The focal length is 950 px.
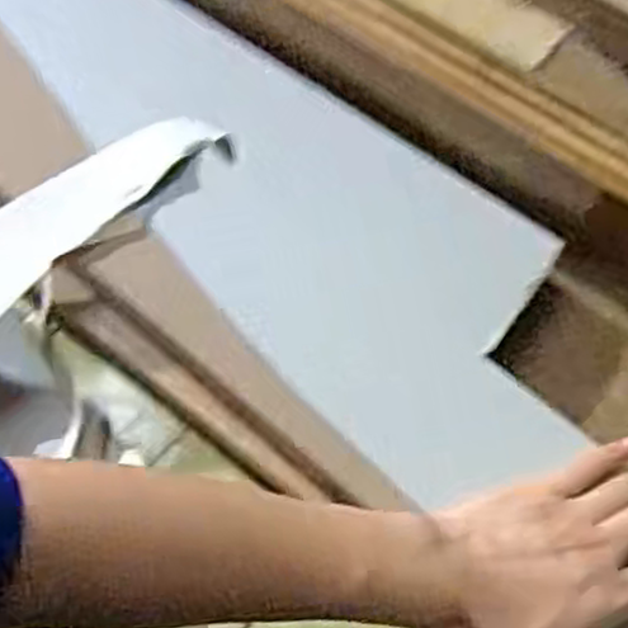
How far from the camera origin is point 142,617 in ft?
1.339

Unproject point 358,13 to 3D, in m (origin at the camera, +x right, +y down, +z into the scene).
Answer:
(0.029, -0.197, 0.613)

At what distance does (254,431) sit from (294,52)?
28.0 cm

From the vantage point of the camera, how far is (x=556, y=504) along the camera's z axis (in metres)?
0.495

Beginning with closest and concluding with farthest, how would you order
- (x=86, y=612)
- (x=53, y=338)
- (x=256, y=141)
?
1. (x=86, y=612)
2. (x=53, y=338)
3. (x=256, y=141)

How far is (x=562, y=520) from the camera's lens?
0.489 metres

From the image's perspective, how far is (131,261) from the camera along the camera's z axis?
0.563m

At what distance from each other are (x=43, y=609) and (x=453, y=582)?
0.184m

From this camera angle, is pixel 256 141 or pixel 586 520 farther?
pixel 256 141

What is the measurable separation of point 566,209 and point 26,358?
14.64 inches

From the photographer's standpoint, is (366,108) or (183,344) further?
(366,108)

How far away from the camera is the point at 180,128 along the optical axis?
1.930ft

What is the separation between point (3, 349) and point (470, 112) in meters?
0.344

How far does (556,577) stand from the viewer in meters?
0.470

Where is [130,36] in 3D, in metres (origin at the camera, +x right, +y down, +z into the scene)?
(-0.146, -0.220, 0.729)

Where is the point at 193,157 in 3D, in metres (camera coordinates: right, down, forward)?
(-0.076, -0.098, 0.586)

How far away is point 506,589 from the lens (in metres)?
0.462

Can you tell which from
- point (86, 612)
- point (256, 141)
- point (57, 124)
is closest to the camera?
point (86, 612)

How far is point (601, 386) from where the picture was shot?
0.664m

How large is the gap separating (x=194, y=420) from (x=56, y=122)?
1.170ft

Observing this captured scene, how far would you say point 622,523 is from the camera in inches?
19.41

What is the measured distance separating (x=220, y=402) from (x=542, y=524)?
7.57 inches

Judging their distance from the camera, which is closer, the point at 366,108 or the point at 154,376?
the point at 154,376
